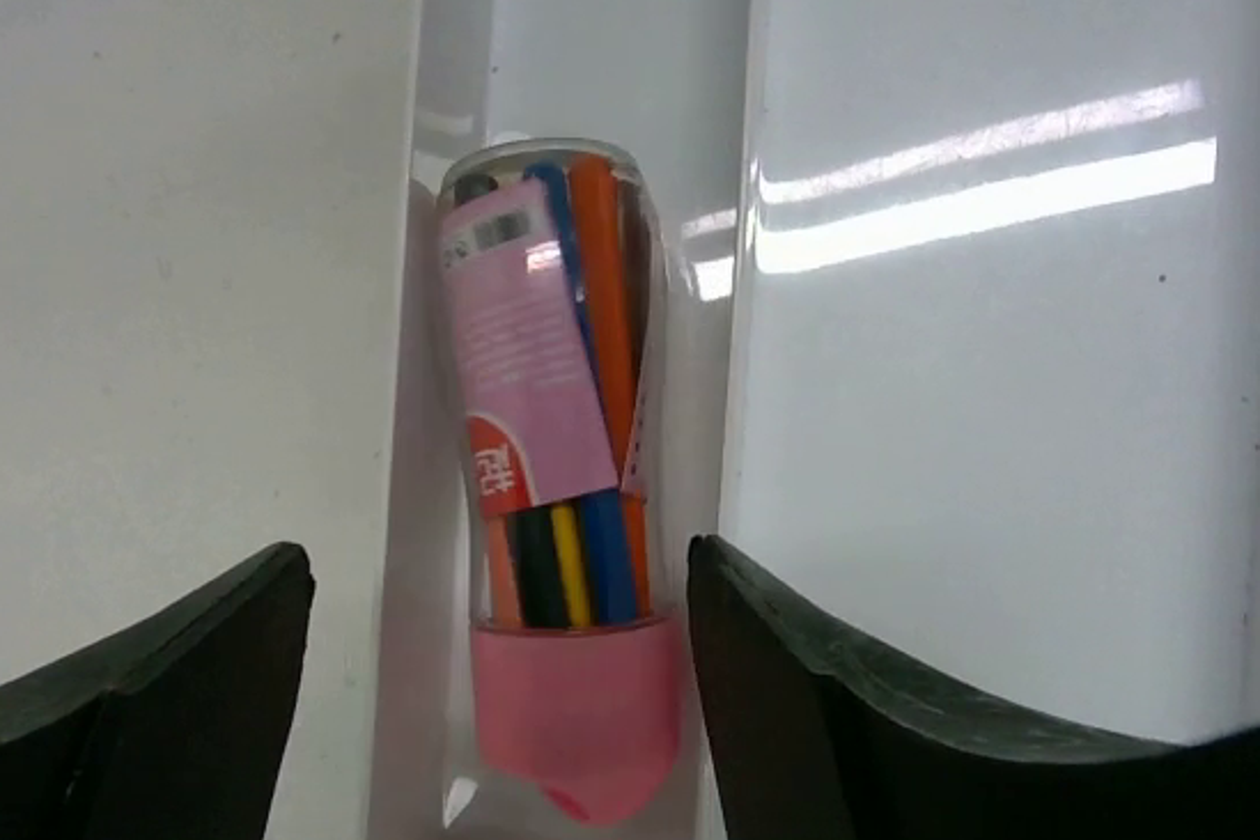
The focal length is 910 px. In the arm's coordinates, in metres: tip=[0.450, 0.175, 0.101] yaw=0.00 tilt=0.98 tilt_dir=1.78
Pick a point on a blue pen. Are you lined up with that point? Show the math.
Blue pen: at (609, 561)
Where the gripper would land if lowered vertically: (546, 550)
Error right in the image ≈ 0.012 m
Error up in the image ≈ -0.003 m
Image right, in the arm's axes = (cos(yaw), sin(yaw)) = (cos(0.00), sin(0.00)) = (1.000, 0.000)
Image up, in the arm's axes = (-sin(yaw), cos(yaw)) = (0.000, 1.000)
Move = error right × image right + error up × image up = 0.012 × (1.000, 0.000) + (-0.003) × (0.000, 1.000) = (0.012, -0.003) m
Goal = tip + move = (0.450, 0.175) + (0.012, -0.003) = (0.462, 0.172) m
Length of the move = √(0.012² + (-0.003)²) = 0.012 m
Lined up (within 0.02 m)? 0.012 < 0.02, so yes
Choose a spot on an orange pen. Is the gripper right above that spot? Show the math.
Orange pen: at (595, 187)
Where the gripper would land if lowered vertically: (546, 550)
Error right in the image ≈ 0.012 m
Error up in the image ≈ 0.069 m
Image right, in the arm's axes = (cos(yaw), sin(yaw)) = (cos(0.00), sin(0.00)) = (1.000, 0.000)
Image up, in the arm's axes = (-sin(yaw), cos(yaw)) = (0.000, 1.000)
Move = error right × image right + error up × image up = 0.012 × (1.000, 0.000) + 0.069 × (0.000, 1.000) = (0.012, 0.069) m
Goal = tip + move = (0.450, 0.175) + (0.012, 0.069) = (0.462, 0.244) m
Length of the move = √(0.012² + 0.069²) = 0.070 m
Lined up (within 0.02 m)? 0.070 ≥ 0.02, so no
